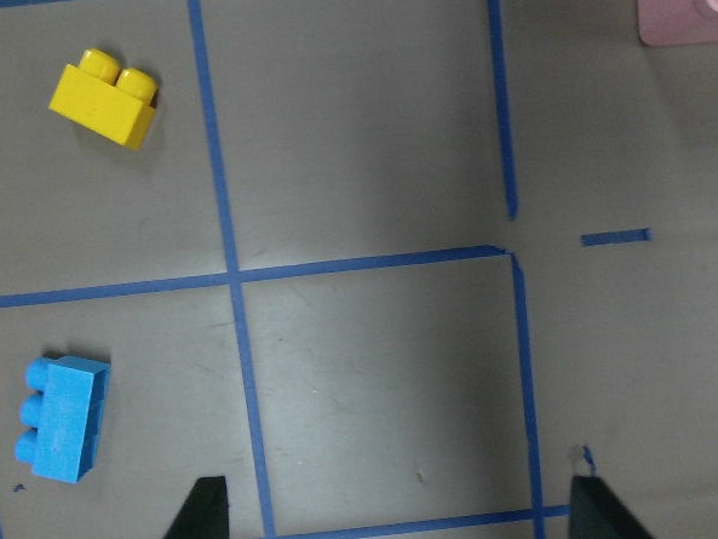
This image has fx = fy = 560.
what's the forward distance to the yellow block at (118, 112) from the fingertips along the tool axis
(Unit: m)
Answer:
Around 0.286m forward.
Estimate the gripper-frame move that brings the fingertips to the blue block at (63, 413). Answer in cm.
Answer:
Shift 25.3cm to the left, 8.0cm down and 28.2cm forward.
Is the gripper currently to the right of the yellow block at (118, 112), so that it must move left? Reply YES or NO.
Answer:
YES
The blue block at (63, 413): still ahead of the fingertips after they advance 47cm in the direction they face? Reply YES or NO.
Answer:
NO
